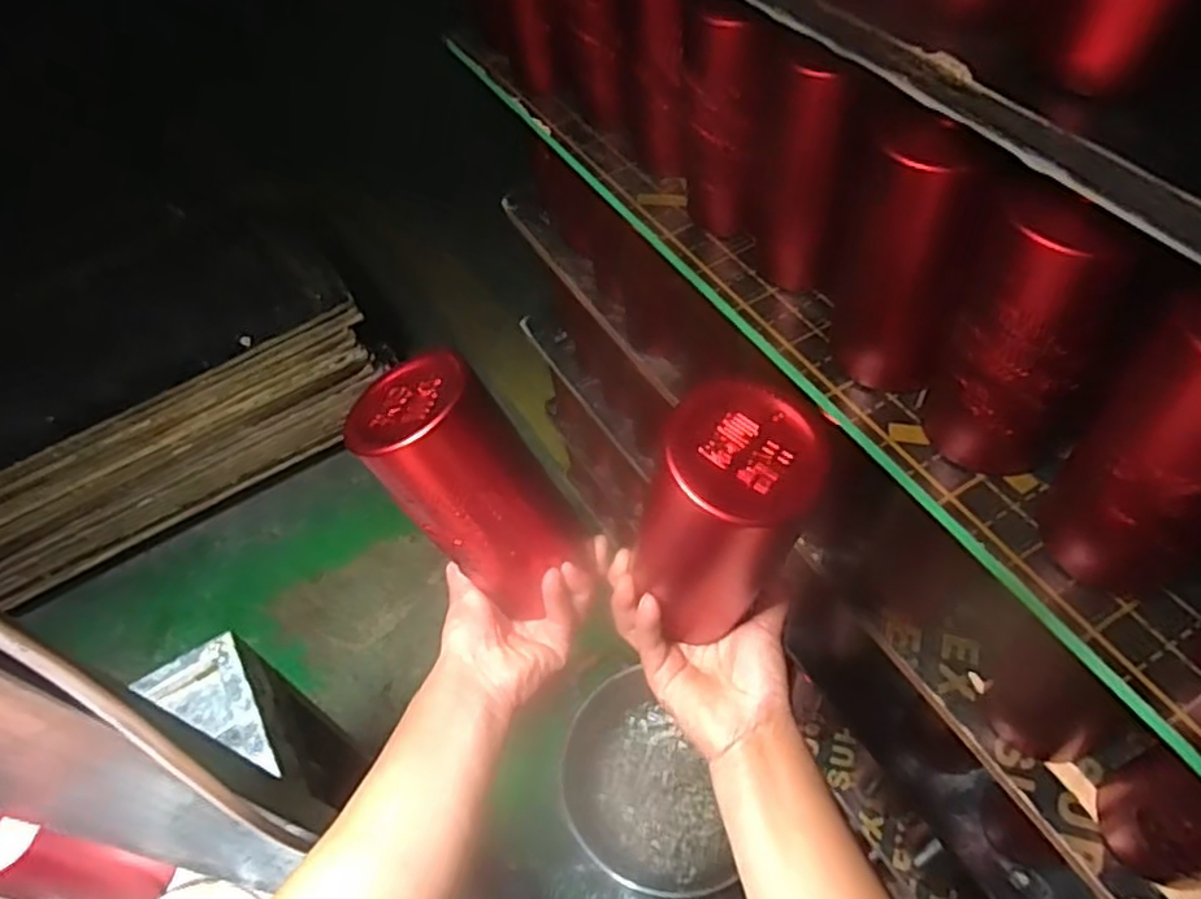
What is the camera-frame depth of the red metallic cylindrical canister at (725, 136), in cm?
59.0
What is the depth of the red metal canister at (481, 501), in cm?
48.6
